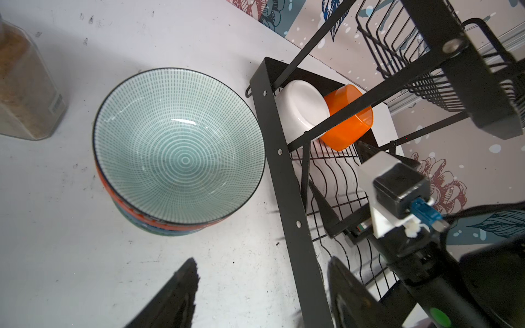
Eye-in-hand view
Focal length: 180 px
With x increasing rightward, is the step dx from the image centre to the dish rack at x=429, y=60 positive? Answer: Yes
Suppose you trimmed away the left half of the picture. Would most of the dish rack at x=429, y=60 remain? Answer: Yes
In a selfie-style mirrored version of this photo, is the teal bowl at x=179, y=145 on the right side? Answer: Yes
